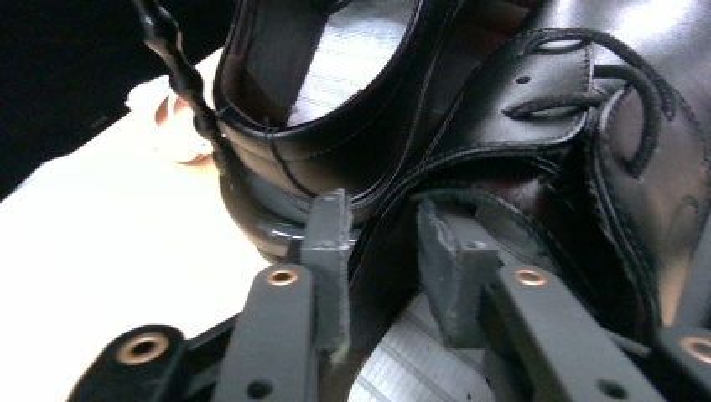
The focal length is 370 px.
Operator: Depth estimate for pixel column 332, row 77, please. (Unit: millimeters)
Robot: 197 millimeters
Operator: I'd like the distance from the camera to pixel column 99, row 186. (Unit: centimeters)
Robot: 36.7 centimeters
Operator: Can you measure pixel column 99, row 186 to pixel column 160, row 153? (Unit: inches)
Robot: 2.6 inches
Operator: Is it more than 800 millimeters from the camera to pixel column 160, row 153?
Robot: nope
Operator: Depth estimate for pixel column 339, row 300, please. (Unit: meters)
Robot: 0.078 meters
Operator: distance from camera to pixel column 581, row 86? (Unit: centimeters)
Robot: 9.0 centimeters
